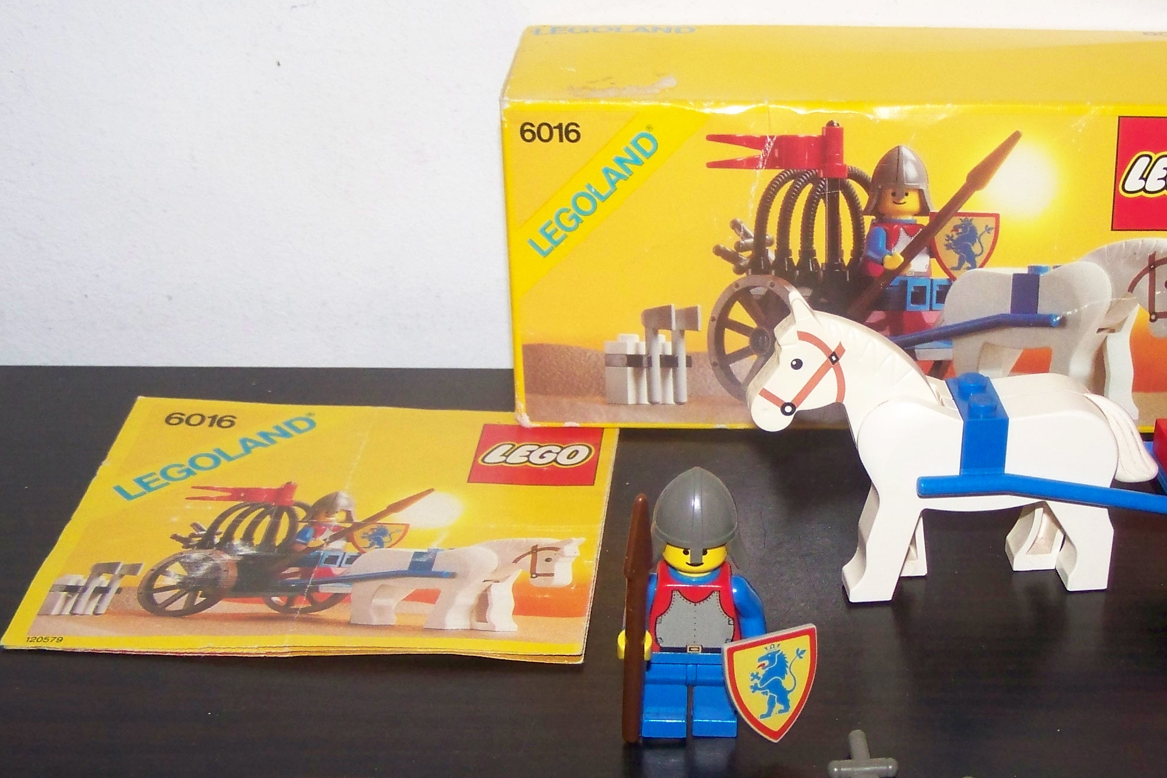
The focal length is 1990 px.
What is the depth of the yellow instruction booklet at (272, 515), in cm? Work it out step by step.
Edges: (63, 526), (601, 545)
Actual size ≈ 10.2 cm
Apparent size = √((601 − 63)² + (545 − 526)²) = 538 px
Depth = focal length × actual size / apparent size = 1990 × 10.2 / 538 = 37.7 cm
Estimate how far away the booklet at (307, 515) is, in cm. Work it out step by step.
Edges: (63, 526), (602, 546)
Actual size ≈ 10.2 cm
Apparent size = √((602 − 63)² + (546 − 526)²) = 539 px
Depth = focal length × actual size / apparent size = 1990 × 10.2 / 539 = 37.7 cm
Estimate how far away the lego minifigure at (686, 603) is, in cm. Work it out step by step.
Edges: (695, 466), (681, 738)
Actual size ≈ 4.3 cm
Apparent size = √((695 − 681)² + (738 − 466)²) = 272 px
Depth = focal length × actual size / apparent size = 1990 × 4.3 / 272 = 31.5 cm
